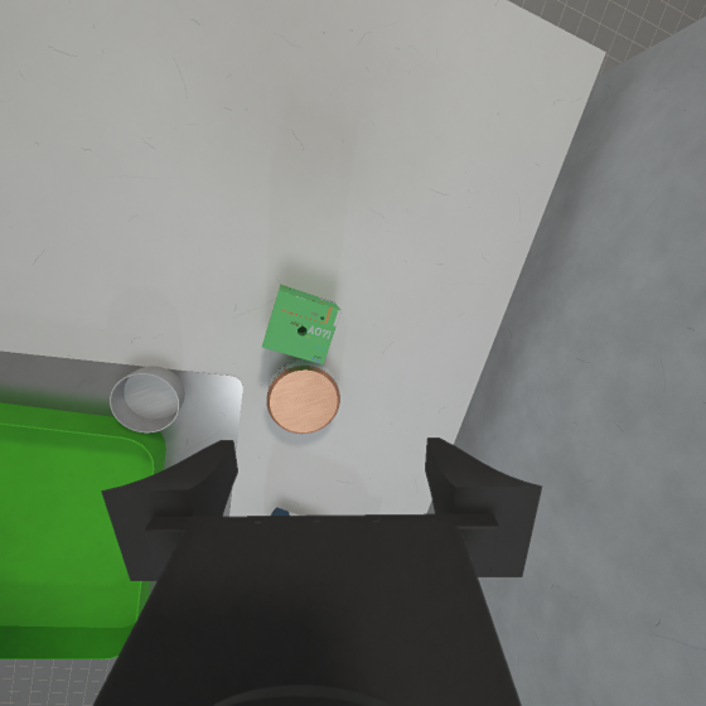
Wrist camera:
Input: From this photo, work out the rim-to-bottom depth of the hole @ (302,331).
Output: 1.4 cm
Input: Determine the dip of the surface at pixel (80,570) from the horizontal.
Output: 0 deg
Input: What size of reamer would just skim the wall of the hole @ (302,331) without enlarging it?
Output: 1.0 cm
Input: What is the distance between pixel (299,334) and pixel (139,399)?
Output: 20.8 cm
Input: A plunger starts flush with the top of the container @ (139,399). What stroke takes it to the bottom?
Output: 2.7 cm
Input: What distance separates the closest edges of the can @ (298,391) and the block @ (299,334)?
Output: 1.4 cm
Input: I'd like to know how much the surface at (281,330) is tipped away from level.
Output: 0 deg
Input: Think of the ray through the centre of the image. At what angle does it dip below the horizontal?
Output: 72 deg
